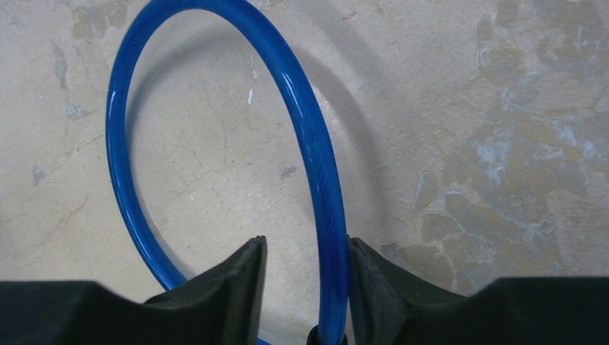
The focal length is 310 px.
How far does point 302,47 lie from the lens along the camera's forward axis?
182 millimetres

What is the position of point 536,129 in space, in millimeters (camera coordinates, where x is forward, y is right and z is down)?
(145, 106, -22)

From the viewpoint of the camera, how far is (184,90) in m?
0.211

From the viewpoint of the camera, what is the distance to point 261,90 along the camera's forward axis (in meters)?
0.191

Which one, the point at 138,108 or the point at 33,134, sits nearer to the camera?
the point at 138,108

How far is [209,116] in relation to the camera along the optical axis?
20.5cm

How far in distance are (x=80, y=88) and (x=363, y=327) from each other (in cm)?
26.9

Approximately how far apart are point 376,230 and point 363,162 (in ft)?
0.125

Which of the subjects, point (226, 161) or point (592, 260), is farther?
point (226, 161)

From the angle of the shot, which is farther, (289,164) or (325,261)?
(289,164)

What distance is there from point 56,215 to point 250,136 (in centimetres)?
19.7

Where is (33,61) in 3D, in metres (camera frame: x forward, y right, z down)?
(0.262, -0.235, -0.098)

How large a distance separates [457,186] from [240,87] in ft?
0.456

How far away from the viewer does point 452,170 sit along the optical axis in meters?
0.157

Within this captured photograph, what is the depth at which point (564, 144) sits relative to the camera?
14.1cm

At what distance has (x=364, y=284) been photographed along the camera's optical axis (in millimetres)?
125

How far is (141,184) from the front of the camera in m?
0.226
